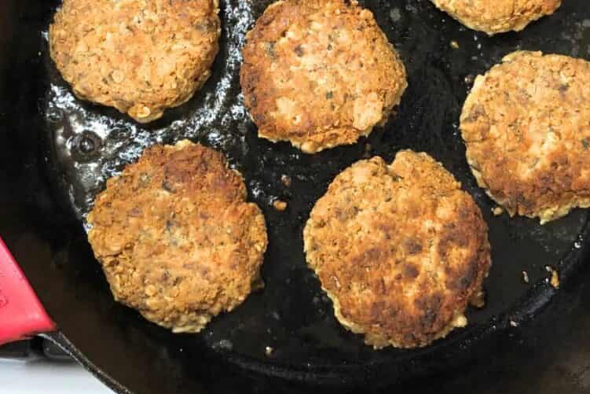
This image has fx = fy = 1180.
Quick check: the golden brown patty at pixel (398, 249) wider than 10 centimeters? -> No.
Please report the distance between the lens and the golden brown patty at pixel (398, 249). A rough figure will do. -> Approximately 0.49 meters.
